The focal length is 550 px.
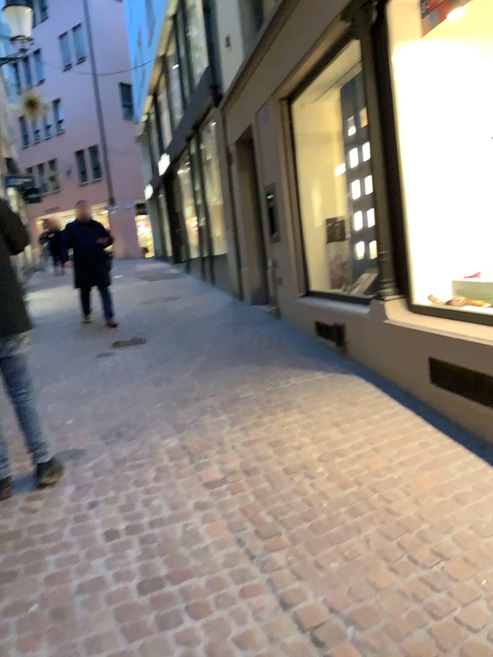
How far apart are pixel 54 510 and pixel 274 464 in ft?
3.65

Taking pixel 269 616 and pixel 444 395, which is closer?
pixel 269 616

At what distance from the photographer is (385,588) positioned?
1893 mm

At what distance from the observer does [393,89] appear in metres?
3.59

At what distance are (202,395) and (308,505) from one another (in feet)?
5.76

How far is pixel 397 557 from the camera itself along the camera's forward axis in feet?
6.69

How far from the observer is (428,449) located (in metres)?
2.84

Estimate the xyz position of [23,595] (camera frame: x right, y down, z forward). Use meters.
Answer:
(-0.80, 0.99, 1.97)

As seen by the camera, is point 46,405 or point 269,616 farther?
point 46,405

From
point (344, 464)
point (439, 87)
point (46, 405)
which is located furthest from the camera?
point (46, 405)

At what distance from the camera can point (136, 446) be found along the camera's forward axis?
3285mm

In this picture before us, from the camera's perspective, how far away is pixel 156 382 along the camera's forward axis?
4.53 meters

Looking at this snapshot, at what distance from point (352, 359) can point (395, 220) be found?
129 centimetres

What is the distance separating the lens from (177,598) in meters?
1.92

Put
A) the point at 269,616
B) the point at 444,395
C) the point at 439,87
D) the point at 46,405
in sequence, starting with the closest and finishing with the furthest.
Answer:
1. the point at 269,616
2. the point at 444,395
3. the point at 439,87
4. the point at 46,405

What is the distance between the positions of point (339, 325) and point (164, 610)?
3.25 meters

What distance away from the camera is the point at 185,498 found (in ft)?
8.64

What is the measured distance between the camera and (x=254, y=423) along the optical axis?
11.4 feet

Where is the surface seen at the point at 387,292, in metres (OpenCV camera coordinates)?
(1.03, -0.21, 3.94)

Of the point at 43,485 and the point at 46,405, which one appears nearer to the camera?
the point at 43,485

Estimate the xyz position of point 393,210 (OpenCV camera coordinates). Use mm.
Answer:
(1001, -753, 3711)

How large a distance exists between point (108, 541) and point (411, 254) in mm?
2656

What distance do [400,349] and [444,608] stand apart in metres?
2.00
